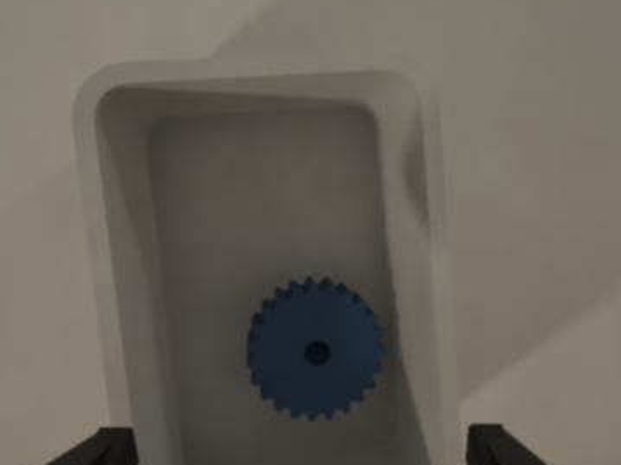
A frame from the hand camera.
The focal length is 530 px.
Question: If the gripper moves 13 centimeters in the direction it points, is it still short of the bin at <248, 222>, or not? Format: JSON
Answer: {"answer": false}

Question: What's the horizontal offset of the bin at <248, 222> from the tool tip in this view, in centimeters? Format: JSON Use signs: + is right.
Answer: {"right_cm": -2.7}

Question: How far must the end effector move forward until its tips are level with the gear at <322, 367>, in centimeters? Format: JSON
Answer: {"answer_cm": 6.7}

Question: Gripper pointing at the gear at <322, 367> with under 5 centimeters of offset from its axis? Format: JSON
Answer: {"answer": true}

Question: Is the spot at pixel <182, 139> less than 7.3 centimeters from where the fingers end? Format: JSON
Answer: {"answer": false}

